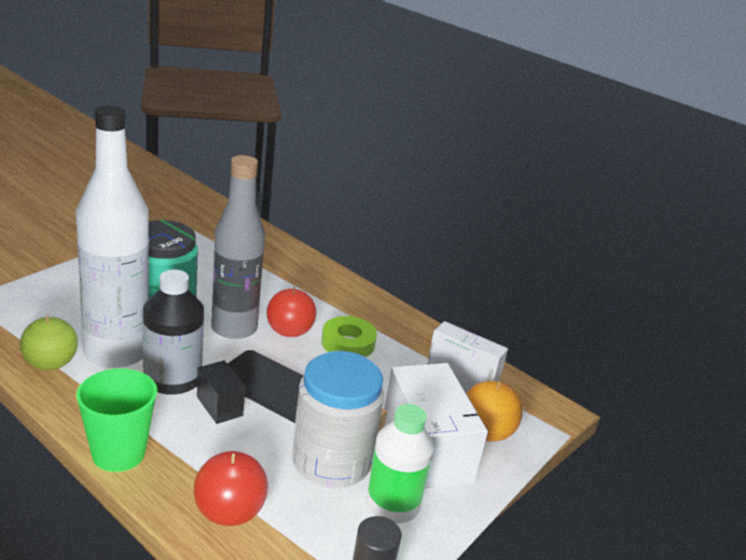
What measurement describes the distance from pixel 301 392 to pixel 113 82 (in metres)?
3.608

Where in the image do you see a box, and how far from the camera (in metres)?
(467, 356), 0.994 metres

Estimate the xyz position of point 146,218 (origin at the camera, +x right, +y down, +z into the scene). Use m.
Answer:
(-0.248, -0.067, 0.929)

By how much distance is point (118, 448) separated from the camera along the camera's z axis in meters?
0.829

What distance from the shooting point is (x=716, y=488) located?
2.138 m

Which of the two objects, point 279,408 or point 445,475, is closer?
point 445,475

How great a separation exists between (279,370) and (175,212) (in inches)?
17.36

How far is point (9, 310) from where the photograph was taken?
3.475 feet

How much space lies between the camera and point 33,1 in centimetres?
509.3

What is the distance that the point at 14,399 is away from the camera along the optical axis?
3.034ft

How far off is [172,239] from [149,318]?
12.8cm

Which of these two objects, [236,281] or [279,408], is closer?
[279,408]

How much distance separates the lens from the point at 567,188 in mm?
3701

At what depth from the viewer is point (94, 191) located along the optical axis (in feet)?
2.927

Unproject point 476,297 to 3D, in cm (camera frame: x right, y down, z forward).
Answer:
(34.3, 5.7, 279.4)

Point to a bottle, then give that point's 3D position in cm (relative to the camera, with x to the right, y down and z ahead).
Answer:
(400, 466), at (2.6, 17.7, 80.2)

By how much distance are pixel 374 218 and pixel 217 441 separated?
2.326 metres

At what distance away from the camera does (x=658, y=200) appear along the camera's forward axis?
3.721 metres

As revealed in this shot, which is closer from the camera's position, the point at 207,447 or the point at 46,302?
the point at 207,447
